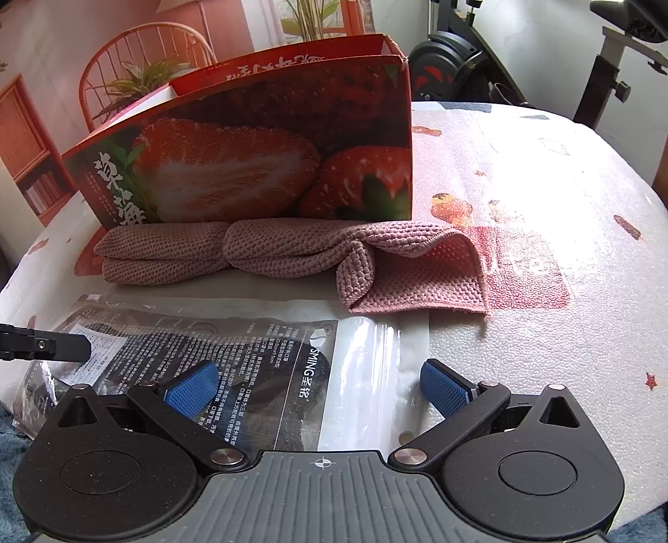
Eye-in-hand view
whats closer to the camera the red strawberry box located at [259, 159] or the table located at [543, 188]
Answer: the red strawberry box
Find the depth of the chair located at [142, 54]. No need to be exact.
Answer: ~0.55m
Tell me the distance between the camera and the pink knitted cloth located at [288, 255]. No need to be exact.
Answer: ~0.21m
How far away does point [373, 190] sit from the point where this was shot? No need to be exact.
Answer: ~0.20m
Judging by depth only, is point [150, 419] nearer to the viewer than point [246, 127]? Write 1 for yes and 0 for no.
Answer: 1
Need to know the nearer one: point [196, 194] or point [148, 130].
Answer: point [148, 130]
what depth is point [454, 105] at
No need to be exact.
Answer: ~0.41m
